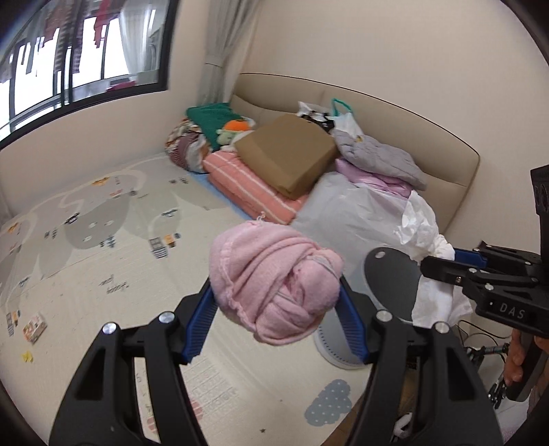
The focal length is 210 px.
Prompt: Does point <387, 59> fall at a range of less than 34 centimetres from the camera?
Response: No.

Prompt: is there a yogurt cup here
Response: No.

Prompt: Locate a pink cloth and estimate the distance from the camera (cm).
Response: <275, 285>, 8.9 centimetres

